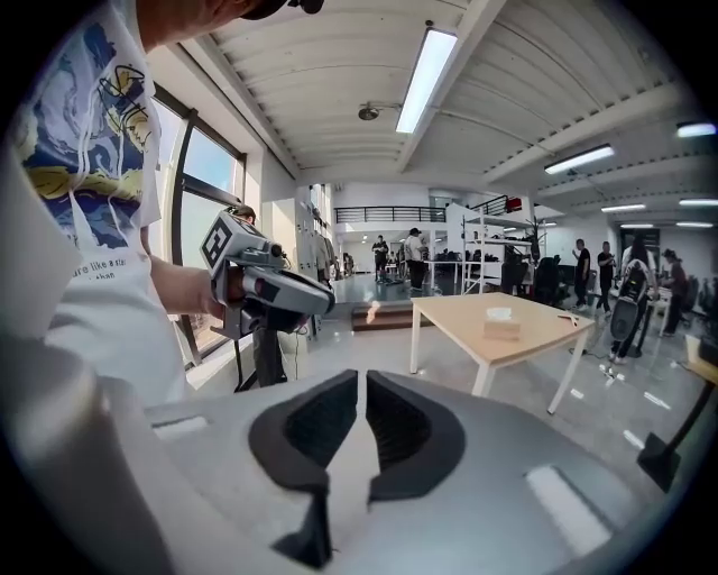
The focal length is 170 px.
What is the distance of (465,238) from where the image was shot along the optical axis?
305.2cm

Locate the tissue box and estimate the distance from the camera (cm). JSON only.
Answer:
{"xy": [500, 327], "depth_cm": 58.9}

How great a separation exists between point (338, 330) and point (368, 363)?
0.994 meters

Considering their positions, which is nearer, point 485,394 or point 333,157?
point 485,394

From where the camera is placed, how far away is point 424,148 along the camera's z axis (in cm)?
215.8

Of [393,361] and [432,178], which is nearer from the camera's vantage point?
[393,361]

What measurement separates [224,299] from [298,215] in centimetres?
196.9

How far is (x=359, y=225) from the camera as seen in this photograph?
5221mm

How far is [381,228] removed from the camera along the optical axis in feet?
17.172

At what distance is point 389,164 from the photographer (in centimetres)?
266.6

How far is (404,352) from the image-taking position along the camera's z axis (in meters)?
1.981

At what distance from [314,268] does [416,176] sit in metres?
2.545

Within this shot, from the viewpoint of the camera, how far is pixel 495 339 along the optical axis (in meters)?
0.609

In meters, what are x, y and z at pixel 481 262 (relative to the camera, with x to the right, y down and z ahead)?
(2.118, -0.412, 2.581)

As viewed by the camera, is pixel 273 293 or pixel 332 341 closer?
pixel 273 293

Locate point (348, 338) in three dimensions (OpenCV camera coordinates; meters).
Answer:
(-0.185, 0.775, 2.407)

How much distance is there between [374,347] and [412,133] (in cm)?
285.1

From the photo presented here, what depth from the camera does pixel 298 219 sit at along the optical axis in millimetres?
1858
